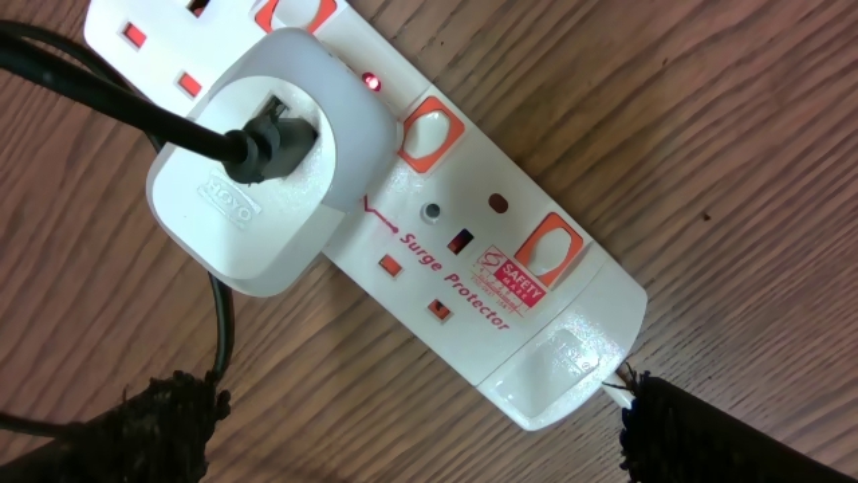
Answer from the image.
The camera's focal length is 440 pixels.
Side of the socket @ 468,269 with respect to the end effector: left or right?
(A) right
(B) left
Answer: A
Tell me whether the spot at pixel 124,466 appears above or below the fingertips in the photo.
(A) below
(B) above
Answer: A
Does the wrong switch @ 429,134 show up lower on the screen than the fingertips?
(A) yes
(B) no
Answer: B
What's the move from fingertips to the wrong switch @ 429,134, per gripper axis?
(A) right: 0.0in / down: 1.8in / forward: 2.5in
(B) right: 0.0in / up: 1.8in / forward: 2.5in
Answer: B
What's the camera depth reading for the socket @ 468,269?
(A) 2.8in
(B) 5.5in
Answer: B
